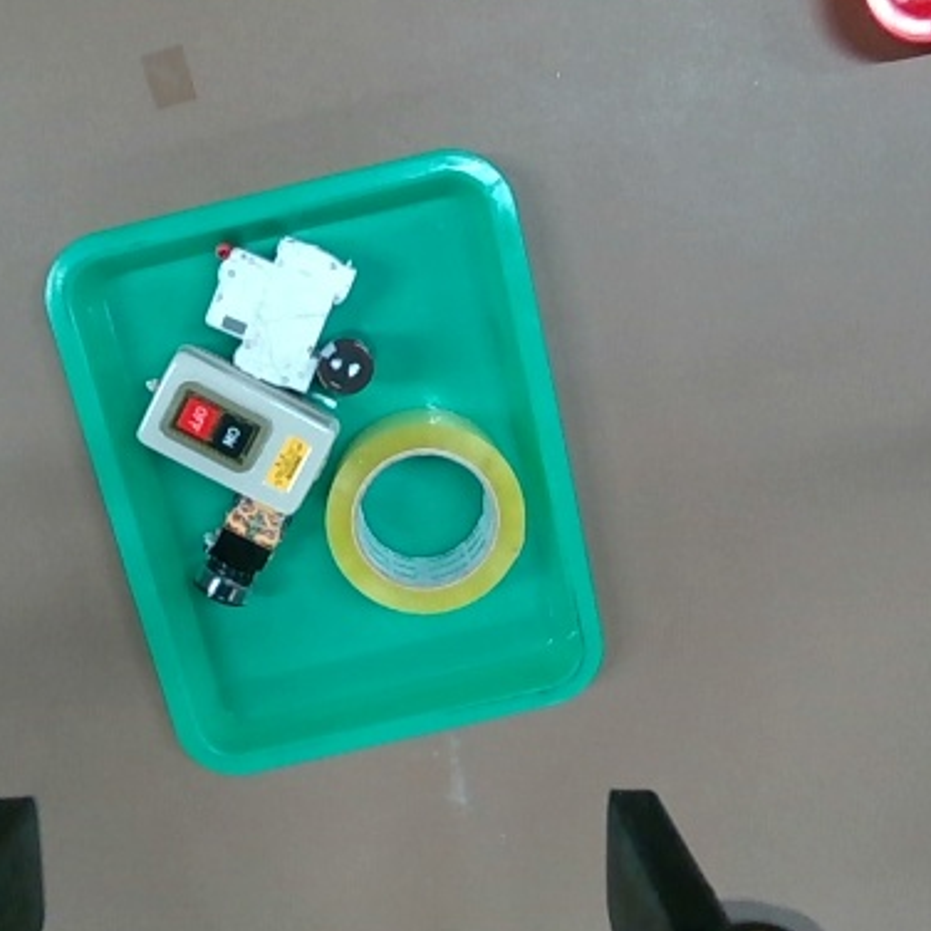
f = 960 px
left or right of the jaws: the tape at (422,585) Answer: Right
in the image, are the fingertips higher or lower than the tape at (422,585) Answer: Lower
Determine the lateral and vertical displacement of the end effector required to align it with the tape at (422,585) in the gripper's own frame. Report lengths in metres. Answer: 0.029 metres to the right / 0.050 metres down
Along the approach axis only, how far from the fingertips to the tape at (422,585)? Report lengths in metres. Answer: 0.386 metres
